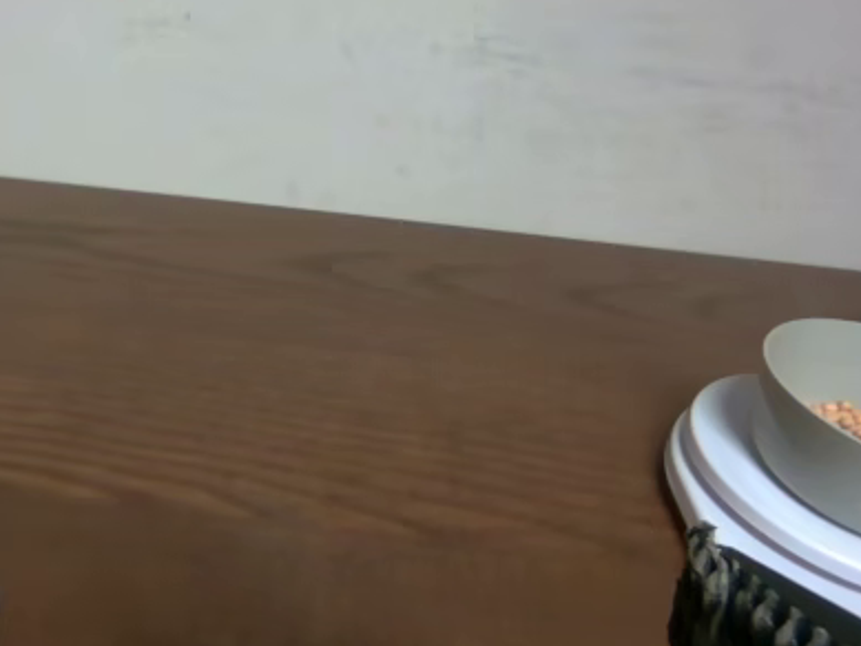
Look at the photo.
The left-right offset of the bowl seen at [835, 361] with respect to the end effector is 24.0 cm to the right.
The gripper's remaining advance to be level with the bowl seen at [835, 361] is 23.2 cm.
